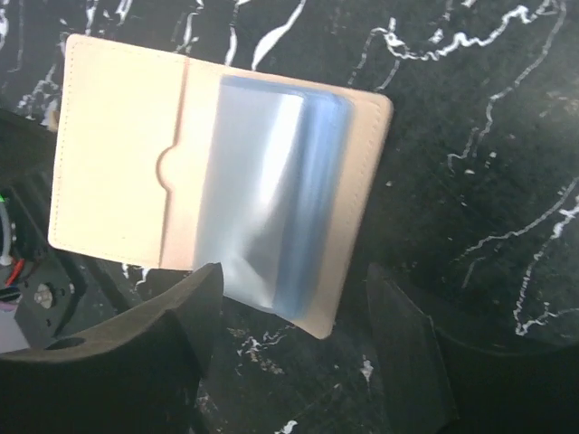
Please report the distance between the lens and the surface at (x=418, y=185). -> 14.6 centimeters
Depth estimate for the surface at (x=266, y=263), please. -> 16.5 centimeters
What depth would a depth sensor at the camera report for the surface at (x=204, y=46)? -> 19.4 centimeters
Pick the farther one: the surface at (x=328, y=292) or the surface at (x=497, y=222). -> The surface at (x=328, y=292)
